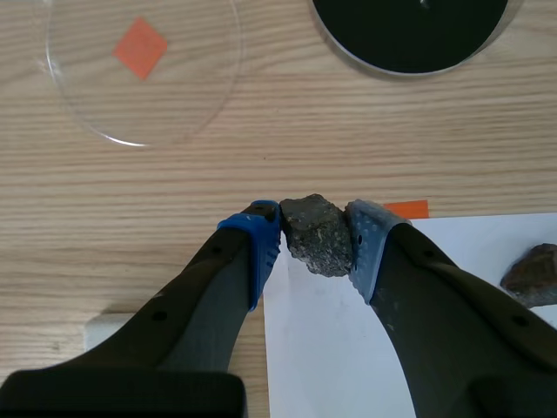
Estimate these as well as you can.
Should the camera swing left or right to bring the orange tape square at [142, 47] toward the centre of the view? left
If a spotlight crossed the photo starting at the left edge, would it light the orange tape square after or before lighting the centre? before
